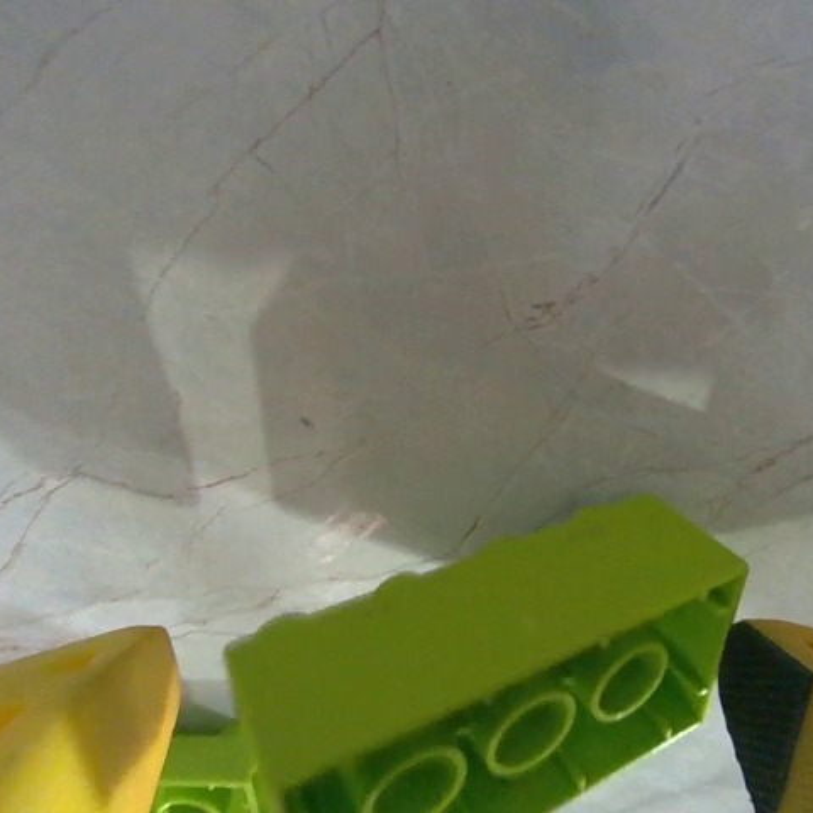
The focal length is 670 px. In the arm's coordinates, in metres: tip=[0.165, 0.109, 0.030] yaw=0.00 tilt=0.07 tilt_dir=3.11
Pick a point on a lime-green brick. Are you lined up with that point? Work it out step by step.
Lime-green brick: at (481, 678)
Spot straight below the gripper: (449, 659)
Gap right in the image ≈ 0.005 m
Gap up in the image ≈ 0.010 m, after correcting for the viewing angle (in raw pixels, the point is below the landing spot)
Image right, in the arm's axes = (cos(yaw), sin(yaw)) = (cos(0.00), sin(0.00)) = (1.000, 0.000)
Image up, in the arm's axes = (-sin(yaw), cos(yaw)) = (0.000, 1.000)
Move = gap right × image right + gap up × image up = 0.005 × (1.000, 0.000) + 0.010 × (0.000, 1.000) = (0.005, 0.010) m
Goal = tip + move = (0.165, 0.109) + (0.005, 0.010) = (0.170, 0.119) m
Length of the move = √(0.005² + 0.010²) = 0.011 m
Lined up (within 0.02 m)? 0.011 < 0.02, so yes
